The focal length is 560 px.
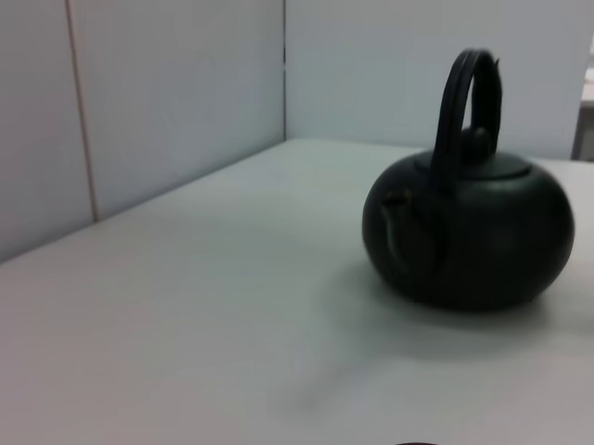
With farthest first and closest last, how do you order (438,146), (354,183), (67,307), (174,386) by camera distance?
(354,183)
(67,307)
(438,146)
(174,386)

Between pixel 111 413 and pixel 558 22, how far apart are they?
66.5 centimetres

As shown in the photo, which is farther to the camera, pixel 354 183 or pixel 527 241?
pixel 354 183

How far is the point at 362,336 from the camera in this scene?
1.115 feet

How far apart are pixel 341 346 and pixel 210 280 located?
0.12m

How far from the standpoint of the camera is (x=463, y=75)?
0.33 m

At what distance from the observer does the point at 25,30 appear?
43.6 cm

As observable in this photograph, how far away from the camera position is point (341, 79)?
32.27 inches

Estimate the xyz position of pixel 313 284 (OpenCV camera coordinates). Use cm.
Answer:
(1.6, 4.3, 40.6)

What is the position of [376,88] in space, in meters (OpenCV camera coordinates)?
(0.122, -0.194, 0.805)

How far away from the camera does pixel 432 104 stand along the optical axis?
78.1 cm

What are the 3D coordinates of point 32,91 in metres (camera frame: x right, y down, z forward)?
(-0.204, -0.106, 0.450)

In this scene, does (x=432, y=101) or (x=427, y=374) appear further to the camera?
(x=432, y=101)

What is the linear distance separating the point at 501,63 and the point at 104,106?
0.49m

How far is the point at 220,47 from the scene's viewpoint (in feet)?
2.23

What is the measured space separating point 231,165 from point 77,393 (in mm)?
469

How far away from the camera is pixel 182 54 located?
2.020 ft

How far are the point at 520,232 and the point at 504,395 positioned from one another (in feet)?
0.31

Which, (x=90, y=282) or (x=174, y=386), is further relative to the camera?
(x=90, y=282)

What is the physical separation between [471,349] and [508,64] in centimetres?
51.4

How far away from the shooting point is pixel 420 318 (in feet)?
1.18

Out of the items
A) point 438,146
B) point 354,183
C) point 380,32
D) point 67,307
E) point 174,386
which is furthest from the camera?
point 380,32

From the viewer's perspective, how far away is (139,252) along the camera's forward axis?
46.7cm
